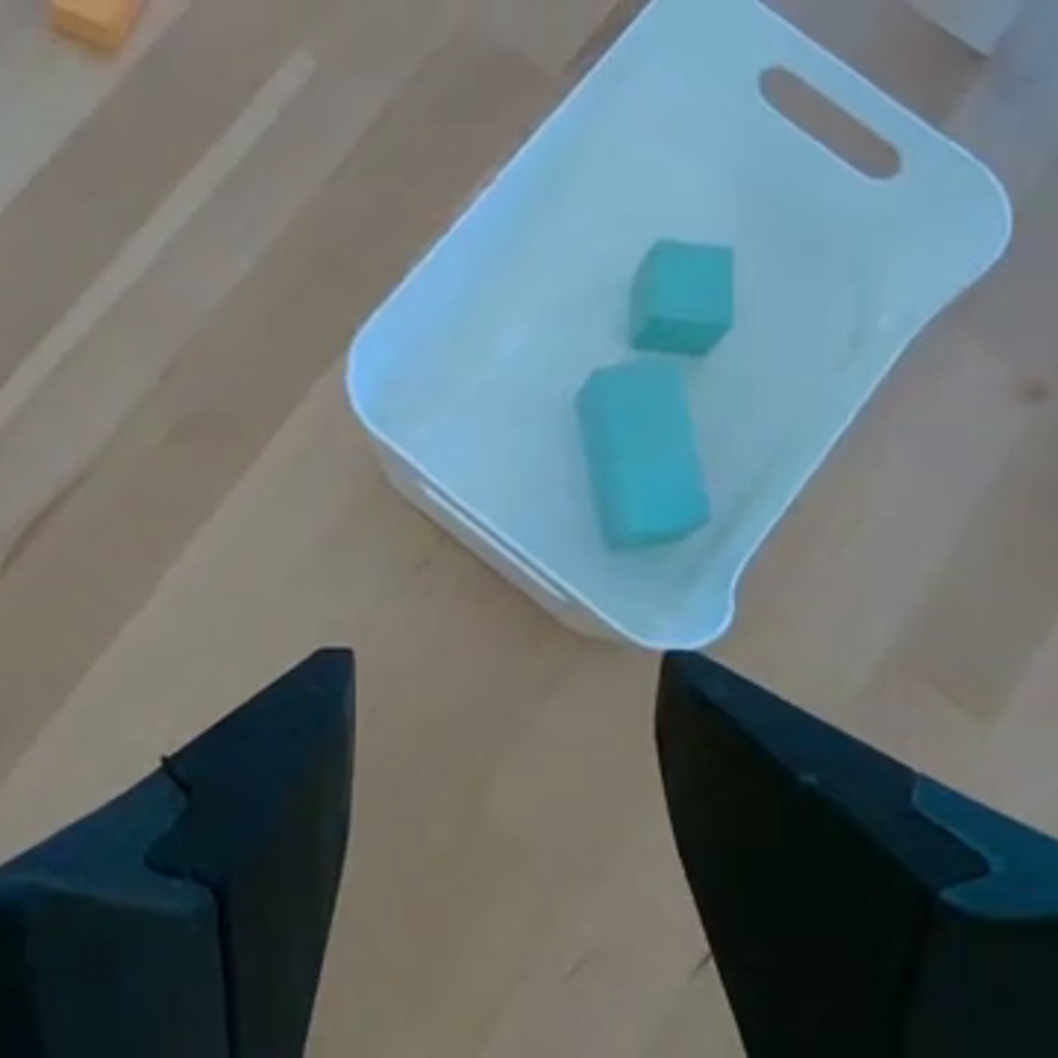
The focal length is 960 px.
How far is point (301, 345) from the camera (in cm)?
37.5
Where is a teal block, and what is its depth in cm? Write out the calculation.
Location: (686, 274)
Edges: (681, 242), (681, 354)
Span in the image = 354 − 242 = 112 px
Real span ≈ 4.1 cm
Distance from the camera = focal length × real span / span in the image = 960 × 4.1 / 112 = 35.1 cm
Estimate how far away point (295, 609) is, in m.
0.354
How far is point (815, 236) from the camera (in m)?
0.377
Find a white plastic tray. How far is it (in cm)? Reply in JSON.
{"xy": [668, 157], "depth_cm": 38.1}
